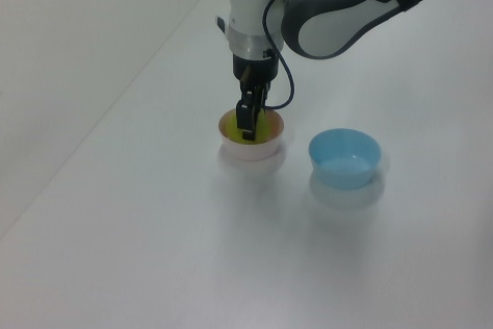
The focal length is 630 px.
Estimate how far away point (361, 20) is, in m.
0.82
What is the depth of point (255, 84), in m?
1.01
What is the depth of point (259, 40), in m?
0.94
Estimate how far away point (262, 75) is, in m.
1.00
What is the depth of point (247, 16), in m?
0.92
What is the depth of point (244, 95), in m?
1.02
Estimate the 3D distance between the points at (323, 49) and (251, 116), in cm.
21.3
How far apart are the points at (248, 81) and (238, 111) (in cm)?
5.1
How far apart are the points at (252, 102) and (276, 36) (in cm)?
13.0
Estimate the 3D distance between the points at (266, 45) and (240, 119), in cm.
13.9
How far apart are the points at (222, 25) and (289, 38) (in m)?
0.19
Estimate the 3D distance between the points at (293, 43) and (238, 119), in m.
0.21
